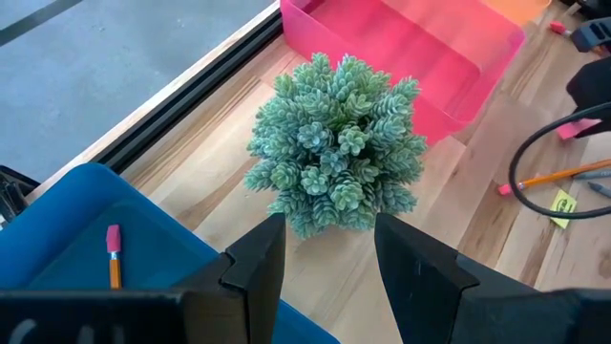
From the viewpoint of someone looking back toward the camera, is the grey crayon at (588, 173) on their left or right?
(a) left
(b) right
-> a
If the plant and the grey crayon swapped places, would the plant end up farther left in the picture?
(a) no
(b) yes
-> a
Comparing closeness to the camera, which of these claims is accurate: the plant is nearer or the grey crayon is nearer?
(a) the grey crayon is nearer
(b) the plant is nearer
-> b
